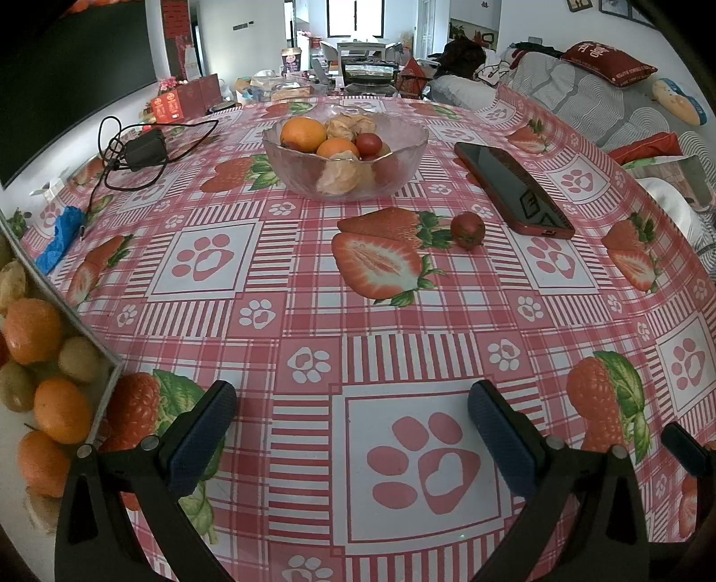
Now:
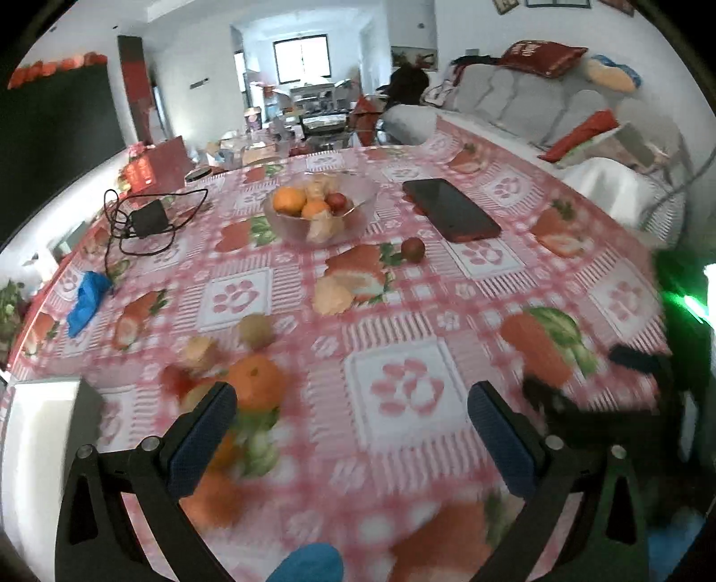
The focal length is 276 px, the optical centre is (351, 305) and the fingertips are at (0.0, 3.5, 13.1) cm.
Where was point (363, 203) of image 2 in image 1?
[405, 148]
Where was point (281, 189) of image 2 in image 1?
[296, 118]
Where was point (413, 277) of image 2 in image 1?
[462, 271]
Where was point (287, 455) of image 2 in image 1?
[223, 524]
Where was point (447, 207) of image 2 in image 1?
[509, 184]
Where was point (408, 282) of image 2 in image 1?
[454, 278]
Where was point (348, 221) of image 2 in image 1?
[379, 172]
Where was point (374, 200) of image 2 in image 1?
[420, 151]
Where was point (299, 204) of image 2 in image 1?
[316, 140]
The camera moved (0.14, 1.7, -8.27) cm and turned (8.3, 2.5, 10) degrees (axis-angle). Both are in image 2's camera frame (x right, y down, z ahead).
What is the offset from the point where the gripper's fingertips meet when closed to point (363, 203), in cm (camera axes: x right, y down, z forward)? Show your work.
Same point in image 1: (405, 148)
Lens distortion: too large to triangulate
Depth by eye ~ 24.9 cm
Right of the camera ~ 1.2 cm
Down from the camera ~ -9.7 cm
From the fingertips = (right, down, depth) - fingertips = (1.2, -9.7, 24.9) - (0.0, 3.5, 13.1) = (1.2, -13.2, 11.8) cm
Is that point where the fingertips would close? no
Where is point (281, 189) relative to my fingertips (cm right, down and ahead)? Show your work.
Same point in image 1: (296, 118)
Lens distortion: too large to triangulate
Depth by eye ~ 28.2 cm
Right of the camera ~ -7.8 cm
Down from the camera ~ -13.0 cm
From the fingertips = (right, down, depth) - fingertips = (-7.8, -13.0, 28.2) - (0.0, 3.5, 13.1) = (-7.8, -16.5, 15.1) cm
Is that point where the fingertips would close? no
